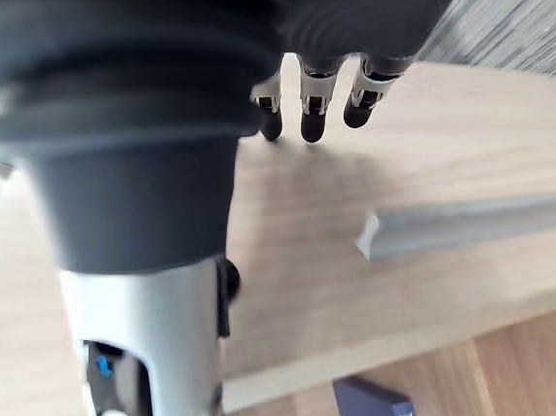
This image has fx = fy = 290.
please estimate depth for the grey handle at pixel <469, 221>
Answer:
14 cm from the camera.
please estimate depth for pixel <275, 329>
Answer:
10 cm from the camera.
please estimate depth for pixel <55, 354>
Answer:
9 cm from the camera.
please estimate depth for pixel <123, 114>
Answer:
4 cm from the camera.
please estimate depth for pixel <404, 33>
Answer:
9 cm from the camera.
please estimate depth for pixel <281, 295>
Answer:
11 cm from the camera.
